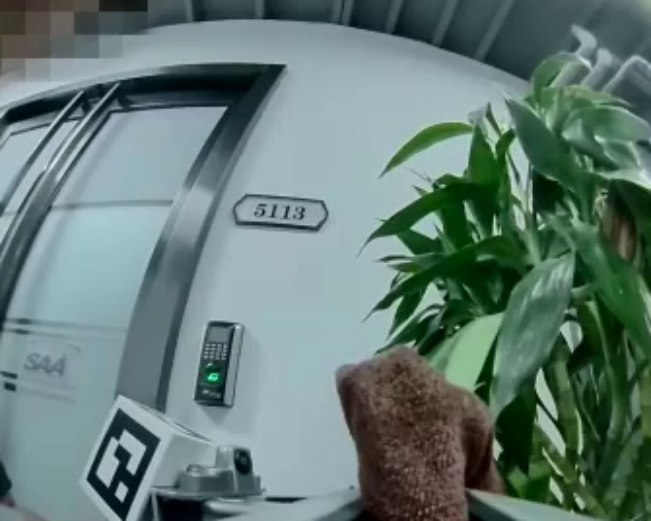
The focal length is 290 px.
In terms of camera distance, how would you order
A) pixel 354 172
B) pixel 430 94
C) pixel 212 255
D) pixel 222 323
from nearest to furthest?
pixel 222 323, pixel 212 255, pixel 354 172, pixel 430 94

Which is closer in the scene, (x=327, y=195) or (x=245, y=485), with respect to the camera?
(x=245, y=485)

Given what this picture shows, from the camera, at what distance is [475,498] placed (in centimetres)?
6.0

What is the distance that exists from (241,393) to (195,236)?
0.437 meters

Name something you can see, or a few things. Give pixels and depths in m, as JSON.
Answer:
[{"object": "number plate", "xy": [278, 214], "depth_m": 0.880}, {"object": "folded wad", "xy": [414, 448], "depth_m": 0.067}]

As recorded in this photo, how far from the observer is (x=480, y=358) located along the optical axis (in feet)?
0.536

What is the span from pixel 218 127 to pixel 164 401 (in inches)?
38.16

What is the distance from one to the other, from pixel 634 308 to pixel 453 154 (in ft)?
3.387

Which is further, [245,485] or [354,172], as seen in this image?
[354,172]

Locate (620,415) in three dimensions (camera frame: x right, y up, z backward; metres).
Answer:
(0.280, -0.136, -0.161)

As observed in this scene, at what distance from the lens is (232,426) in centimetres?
58.5

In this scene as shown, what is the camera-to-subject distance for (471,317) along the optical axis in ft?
1.163

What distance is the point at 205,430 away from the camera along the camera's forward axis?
1.916 feet

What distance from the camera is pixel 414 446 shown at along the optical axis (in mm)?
67

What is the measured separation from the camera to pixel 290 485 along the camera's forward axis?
0.510 metres

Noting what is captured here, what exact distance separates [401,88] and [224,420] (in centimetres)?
142.6

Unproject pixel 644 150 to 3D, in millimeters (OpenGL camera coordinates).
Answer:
(2221, 1047, -1415)

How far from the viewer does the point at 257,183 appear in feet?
3.110
